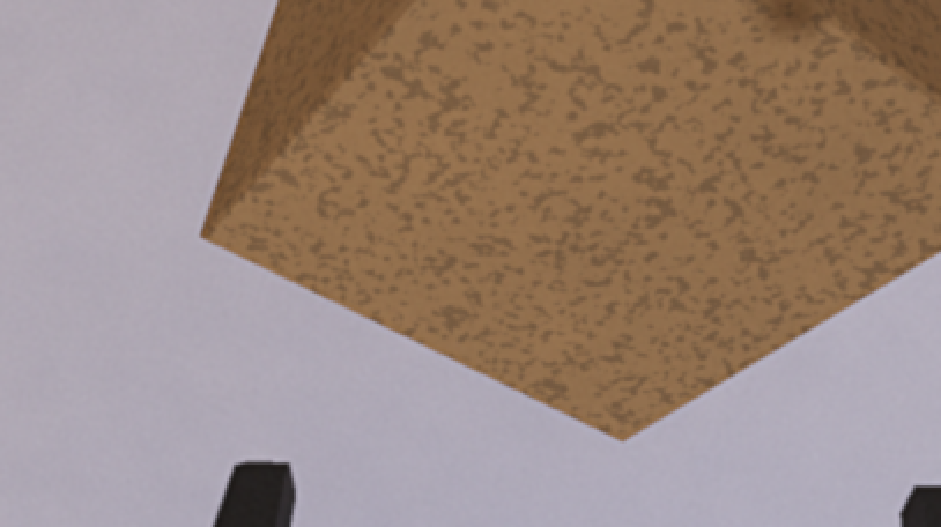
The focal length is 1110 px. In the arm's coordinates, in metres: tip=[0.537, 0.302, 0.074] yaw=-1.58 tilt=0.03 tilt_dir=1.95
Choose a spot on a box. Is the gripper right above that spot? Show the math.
Box: pixel (618, 54)
Spot straight below the gripper: (595, 165)
Error right in the picture ~ 0.001 m
Error up in the picture ~ 0.019 m
Picture right, in the arm's axes = (cos(yaw), sin(yaw)) = (cos(-1.58), sin(-1.58)) = (-0.009, -1.000)
Picture up, in the arm's axes = (-sin(yaw), cos(yaw)) = (1.000, -0.009)
Move = error right * picture right + error up * picture up = 0.001 * (-0.009, -1.000) + 0.019 * (1.000, -0.009) = (0.019, -0.001) m
New position = tip + move = (0.537, 0.302) + (0.019, -0.001) = (0.556, 0.301) m
Length of the move = sqrt(0.019**2 + (-0.001)**2) = 0.019 m
Lined up (within 0.02 m)? 0.019 < 0.02, so yes
